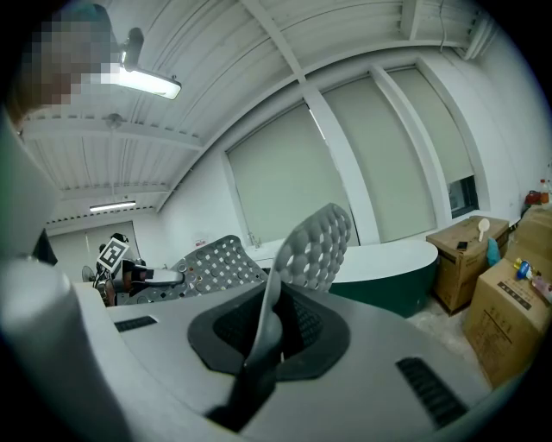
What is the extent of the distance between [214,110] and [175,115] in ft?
1.848

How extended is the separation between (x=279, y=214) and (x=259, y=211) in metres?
0.354

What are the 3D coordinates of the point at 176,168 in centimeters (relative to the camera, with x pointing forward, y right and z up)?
(240.5, -223.4, 112.8)

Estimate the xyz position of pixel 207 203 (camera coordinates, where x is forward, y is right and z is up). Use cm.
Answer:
(232.2, -131.0, 29.9)

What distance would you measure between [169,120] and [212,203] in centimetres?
152.7

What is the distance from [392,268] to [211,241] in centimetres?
270.8

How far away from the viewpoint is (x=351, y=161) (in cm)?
121.0

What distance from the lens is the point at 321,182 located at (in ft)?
5.020

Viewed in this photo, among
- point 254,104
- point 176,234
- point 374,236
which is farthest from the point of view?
point 176,234

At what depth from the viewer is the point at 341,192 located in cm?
143.9

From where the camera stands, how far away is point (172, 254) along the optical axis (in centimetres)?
358.1

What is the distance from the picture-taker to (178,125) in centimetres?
143.7

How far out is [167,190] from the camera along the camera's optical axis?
2838mm

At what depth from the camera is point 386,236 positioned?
1.241 metres

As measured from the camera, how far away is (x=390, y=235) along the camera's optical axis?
1.221 m

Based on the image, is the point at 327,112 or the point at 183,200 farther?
the point at 183,200

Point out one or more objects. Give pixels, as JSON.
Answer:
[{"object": "mat", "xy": [312, 246]}]

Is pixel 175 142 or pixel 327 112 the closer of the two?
pixel 327 112
